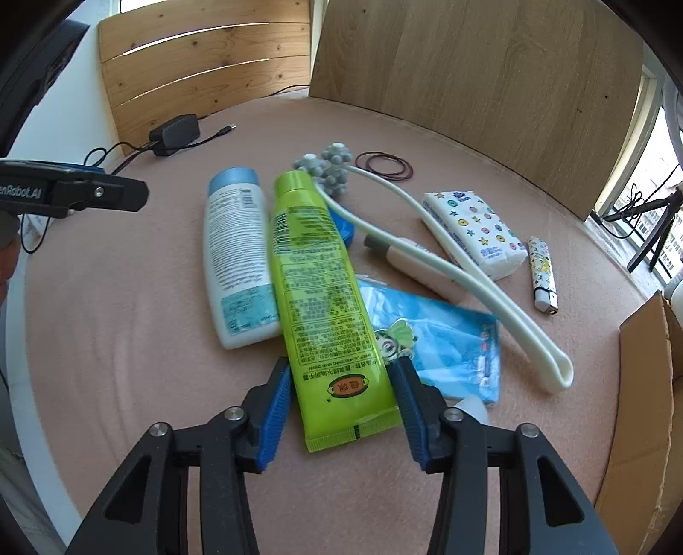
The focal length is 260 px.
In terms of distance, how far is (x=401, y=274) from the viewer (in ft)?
0.545

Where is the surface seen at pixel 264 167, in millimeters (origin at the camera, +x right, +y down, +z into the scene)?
(-78, -129, 234)

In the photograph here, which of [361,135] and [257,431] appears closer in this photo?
[257,431]

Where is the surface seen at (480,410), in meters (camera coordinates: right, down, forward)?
(0.066, 0.055, 0.106)

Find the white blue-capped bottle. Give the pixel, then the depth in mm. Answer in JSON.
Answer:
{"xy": [239, 255], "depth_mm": 133}

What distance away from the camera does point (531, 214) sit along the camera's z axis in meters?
0.236

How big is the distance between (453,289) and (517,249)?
0.063m

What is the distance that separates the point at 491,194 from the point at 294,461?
300 millimetres

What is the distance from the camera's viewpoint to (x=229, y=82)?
1.116 ft

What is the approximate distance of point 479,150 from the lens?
0.318 metres

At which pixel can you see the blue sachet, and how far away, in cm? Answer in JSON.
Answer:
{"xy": [439, 341], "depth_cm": 13.5}

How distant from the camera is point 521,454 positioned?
0.174ft

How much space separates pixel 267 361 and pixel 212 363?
0.031 meters

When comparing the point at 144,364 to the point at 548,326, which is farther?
the point at 548,326

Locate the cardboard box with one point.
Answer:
[644,384]

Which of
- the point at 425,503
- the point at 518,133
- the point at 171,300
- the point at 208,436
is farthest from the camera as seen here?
the point at 518,133

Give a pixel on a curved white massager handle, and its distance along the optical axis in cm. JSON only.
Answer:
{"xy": [506, 307], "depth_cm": 12.8}

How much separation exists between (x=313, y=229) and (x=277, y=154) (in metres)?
0.174

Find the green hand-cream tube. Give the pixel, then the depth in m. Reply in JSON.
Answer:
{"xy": [324, 290], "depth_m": 0.123}

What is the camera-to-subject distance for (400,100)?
13.42 inches

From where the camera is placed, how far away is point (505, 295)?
131 millimetres

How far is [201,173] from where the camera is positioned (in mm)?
228
